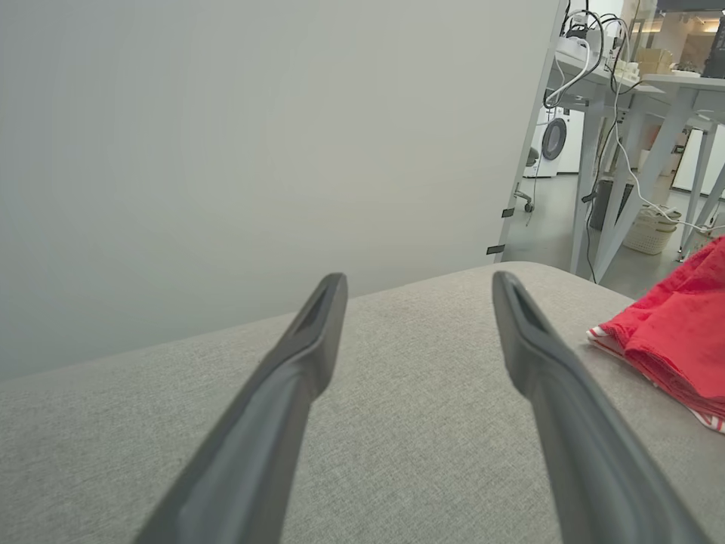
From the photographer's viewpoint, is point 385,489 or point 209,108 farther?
point 209,108

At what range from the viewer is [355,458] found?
0.234m

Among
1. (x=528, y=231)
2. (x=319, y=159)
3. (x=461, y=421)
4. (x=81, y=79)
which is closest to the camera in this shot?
(x=461, y=421)

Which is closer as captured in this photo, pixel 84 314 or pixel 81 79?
pixel 81 79

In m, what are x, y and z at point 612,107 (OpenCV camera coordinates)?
(0.857, -0.566, 1.144)

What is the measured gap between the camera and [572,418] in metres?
0.061

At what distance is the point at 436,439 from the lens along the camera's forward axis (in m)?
0.250

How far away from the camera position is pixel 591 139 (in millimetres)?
1171

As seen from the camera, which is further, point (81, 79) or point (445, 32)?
point (445, 32)

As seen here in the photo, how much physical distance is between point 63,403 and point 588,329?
48.4 centimetres

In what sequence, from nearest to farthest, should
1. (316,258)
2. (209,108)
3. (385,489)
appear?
(385,489) < (209,108) < (316,258)

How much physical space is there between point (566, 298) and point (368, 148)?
0.377 metres

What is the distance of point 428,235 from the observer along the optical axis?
737 mm

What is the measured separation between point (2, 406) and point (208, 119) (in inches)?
13.84

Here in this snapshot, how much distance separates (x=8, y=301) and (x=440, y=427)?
51.1 centimetres

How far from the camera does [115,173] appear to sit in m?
0.451

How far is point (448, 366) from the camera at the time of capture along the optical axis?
0.320 meters

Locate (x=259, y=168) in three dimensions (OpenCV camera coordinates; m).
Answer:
(-0.142, -0.145, 0.525)

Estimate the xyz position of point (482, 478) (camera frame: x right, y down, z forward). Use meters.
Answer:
(0.075, 0.129, 0.225)

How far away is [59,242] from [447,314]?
1.500 ft

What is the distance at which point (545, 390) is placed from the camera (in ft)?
0.228

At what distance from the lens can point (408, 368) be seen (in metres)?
0.316
